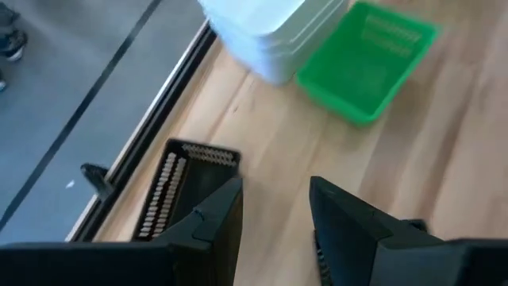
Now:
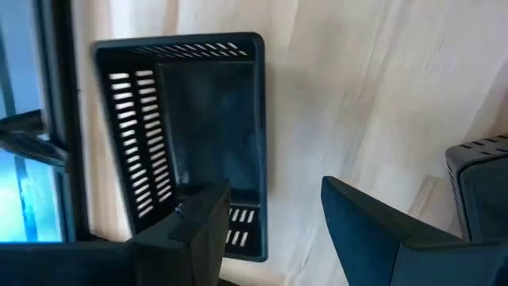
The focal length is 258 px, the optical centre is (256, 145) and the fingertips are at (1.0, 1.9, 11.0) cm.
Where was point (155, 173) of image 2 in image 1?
[160, 216]
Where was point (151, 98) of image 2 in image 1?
[178, 173]
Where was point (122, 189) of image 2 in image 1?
[137, 219]
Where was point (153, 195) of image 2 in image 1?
[151, 230]
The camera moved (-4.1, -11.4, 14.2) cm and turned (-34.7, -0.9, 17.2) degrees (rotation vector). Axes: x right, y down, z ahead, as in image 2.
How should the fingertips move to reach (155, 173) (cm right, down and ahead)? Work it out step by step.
In image 1: (160, 216)
Lens distortion: small
With the camera's turn undone = (160, 216) rotated by (34.7, 0.9, -17.2) degrees = (167, 82)
Parallax in y = 82 - 173 = -91 px
Pixels from centre = 82 - 145 = -63 px
Depth = (focal length · move down - pixels from centre · move ahead) / parallax = (258 · (-11.4) - (-63) · 14.2) / (-91) = (-2941.2 - (-894.6)) / (-91) = -2046.6 / (-91) = 22.5 cm
Right of the camera = (x - centre x) · depth / focal length = (155 - 256) · 22.5 / 258 = -8.8 cm
Down from the camera = (y - centre y) · depth / focal length = (173 - 145) · 22.5 / 258 = 2.4 cm
Offset = (right, down, depth) - fingertips = (-8.8, 2.4, 22.5) - (1.0, 1.9, 11.0) = (-9.8, 0.5, 11.5) cm
Would the fingertips close on that exact spot? no
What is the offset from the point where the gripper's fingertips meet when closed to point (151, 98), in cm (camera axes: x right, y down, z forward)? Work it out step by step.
In image 1: (178, 173)
Lens distortion: small
With the camera's turn undone = (178, 173) rotated by (34.7, 0.9, -17.2) degrees = (163, 33)
Parallax in y = 33 - 98 = -65 px
Pixels from centre = 33 - 145 = -112 px
Depth = (focal length · move down - pixels from centre · move ahead) / parallax = (258 · (-11.4) - (-112) · 14.2) / (-65) = (-2941.2 - (-1590.4)) / (-65) = -1350.8 / (-65) = 20.8 cm
Right of the camera = (x - centre x) · depth / focal length = (151 - 256) · 20.8 / 258 = -8.5 cm
Down from the camera = (y - centre y) · depth / focal length = (98 - 145) · 20.8 / 258 = -3.8 cm
Offset = (right, down, depth) - fingertips = (-8.5, -3.8, 20.8) - (1.0, 1.9, 11.0) = (-9.5, -5.7, 9.8) cm
Would the fingertips close on that exact spot? no
